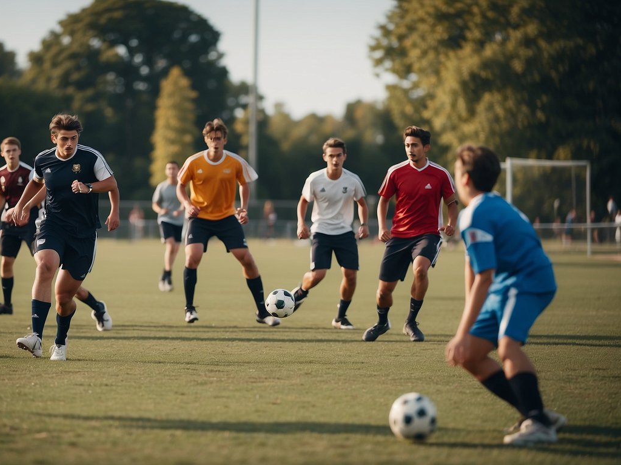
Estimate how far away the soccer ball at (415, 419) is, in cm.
889.8
